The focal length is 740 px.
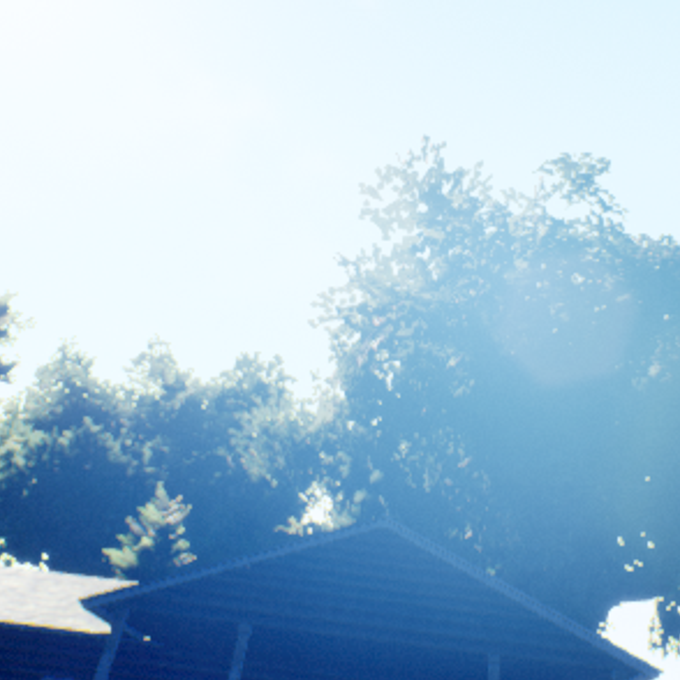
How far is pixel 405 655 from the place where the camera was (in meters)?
17.2

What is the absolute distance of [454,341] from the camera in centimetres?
3000

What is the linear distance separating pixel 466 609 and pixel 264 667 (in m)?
6.84

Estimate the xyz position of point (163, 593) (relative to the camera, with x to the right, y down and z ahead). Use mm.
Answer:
(-3404, 4981, 16564)

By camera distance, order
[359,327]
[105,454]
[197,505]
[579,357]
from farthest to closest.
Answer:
1. [197,505]
2. [105,454]
3. [579,357]
4. [359,327]

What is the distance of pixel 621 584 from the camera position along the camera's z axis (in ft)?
109

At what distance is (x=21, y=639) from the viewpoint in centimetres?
2126

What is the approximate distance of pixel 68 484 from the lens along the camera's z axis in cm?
6065

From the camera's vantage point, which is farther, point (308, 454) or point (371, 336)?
point (308, 454)

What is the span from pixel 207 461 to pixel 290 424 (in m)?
31.4

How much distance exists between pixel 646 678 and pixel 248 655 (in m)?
9.98

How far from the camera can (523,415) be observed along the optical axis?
31983 millimetres

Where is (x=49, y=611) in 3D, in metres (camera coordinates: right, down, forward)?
(-7.20, 6.76, 21.45)

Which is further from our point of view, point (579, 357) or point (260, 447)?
point (260, 447)

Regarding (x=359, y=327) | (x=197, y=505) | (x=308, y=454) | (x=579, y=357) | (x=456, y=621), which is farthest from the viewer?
(x=197, y=505)

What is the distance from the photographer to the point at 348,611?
16.1 m

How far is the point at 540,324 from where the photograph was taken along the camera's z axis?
121 feet

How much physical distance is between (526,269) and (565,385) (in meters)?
6.81

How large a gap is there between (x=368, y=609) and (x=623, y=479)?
23.5m

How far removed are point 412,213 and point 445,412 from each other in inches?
381

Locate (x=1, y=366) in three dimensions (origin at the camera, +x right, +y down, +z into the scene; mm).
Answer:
(-20135, 1181, 48955)

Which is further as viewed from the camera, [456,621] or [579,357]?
[579,357]

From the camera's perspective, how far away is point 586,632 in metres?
15.0
